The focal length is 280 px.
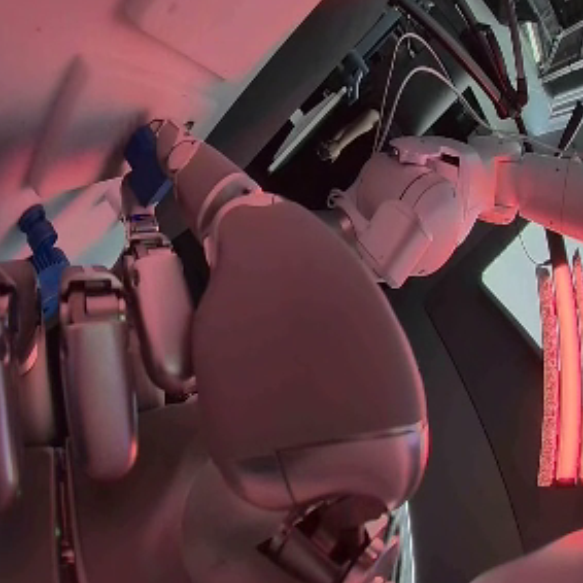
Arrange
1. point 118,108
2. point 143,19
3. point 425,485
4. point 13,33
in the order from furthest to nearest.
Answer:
1. point 425,485
2. point 118,108
3. point 143,19
4. point 13,33

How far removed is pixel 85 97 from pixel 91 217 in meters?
0.106

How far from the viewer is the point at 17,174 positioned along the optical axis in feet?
0.204

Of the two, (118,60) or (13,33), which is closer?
(13,33)

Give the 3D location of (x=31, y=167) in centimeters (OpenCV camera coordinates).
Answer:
(-9.5, -3.5, 6.8)

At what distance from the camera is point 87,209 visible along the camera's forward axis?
0.440ft

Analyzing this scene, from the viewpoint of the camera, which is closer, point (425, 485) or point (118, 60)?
point (118, 60)

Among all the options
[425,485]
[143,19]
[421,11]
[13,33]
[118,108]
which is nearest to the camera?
[13,33]

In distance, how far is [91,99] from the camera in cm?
6.7

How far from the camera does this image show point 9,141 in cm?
5.0

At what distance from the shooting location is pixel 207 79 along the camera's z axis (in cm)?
13.5

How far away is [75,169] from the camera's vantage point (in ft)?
0.279

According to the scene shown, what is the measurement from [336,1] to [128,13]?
0.794 ft

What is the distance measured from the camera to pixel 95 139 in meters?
0.084

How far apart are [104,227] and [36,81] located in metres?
0.154

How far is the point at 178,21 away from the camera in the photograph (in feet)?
0.239

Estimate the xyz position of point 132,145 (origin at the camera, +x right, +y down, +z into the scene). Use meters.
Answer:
(-0.071, -0.054, 0.105)

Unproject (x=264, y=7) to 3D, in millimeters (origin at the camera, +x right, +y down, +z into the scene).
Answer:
(-6, -117, 114)

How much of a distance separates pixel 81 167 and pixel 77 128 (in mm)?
23

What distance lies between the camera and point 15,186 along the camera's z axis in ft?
0.214

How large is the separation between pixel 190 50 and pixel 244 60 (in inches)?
2.54

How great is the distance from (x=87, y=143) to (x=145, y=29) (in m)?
0.045

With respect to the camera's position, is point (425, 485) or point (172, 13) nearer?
point (172, 13)
